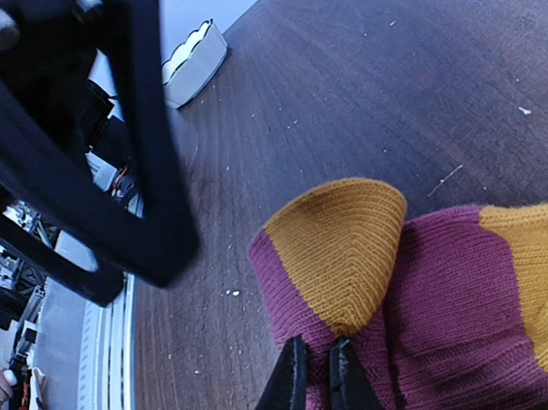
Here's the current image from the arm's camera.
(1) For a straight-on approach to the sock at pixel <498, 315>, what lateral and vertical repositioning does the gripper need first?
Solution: Right 47 millimeters; up 24 millimeters.
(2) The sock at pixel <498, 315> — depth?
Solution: Approx. 73 millimeters.
